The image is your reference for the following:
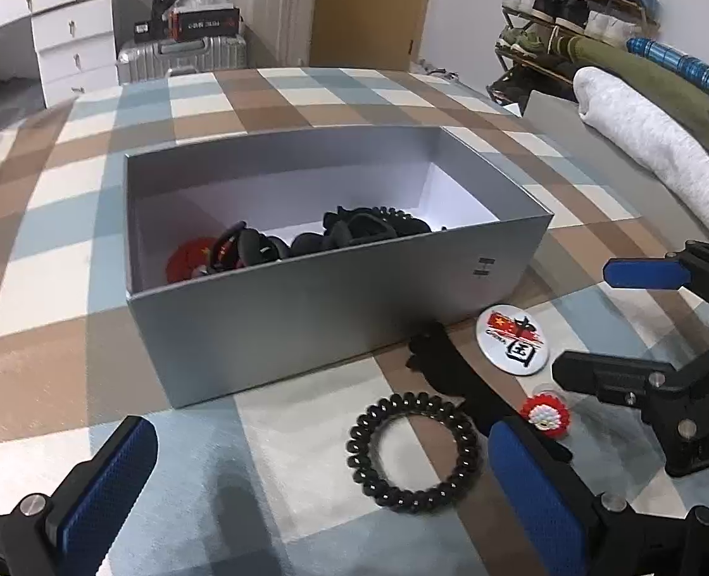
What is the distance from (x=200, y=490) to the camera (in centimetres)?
11.8

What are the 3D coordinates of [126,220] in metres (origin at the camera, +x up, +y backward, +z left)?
(0.024, -0.116, 0.077)

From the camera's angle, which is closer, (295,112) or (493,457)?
(493,457)

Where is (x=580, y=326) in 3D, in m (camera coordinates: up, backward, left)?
(-0.022, -0.214, -0.142)

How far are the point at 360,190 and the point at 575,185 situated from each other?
292 mm

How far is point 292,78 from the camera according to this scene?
0.469m

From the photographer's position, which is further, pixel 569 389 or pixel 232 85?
pixel 232 85

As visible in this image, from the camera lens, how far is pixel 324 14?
70.09 inches

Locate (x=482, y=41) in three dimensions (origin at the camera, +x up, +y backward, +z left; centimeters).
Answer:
(133.0, -172.0, -71.4)

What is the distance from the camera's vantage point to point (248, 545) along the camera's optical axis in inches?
4.25

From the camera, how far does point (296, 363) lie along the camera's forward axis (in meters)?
0.152

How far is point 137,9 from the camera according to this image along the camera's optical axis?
1300 mm

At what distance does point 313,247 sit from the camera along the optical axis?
6.85 inches

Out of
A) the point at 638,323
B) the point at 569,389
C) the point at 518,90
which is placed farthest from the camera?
the point at 518,90

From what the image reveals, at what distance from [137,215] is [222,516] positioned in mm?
142

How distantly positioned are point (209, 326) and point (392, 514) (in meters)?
0.093

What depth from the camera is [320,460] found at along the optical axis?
0.446 feet

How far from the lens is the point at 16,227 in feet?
0.641

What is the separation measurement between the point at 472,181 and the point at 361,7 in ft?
7.380

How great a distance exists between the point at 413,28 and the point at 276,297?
2.573m

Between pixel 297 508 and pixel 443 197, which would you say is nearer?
pixel 297 508

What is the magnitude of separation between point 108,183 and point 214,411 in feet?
0.684

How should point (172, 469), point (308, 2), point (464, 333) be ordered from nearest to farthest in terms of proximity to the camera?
point (172, 469) → point (464, 333) → point (308, 2)
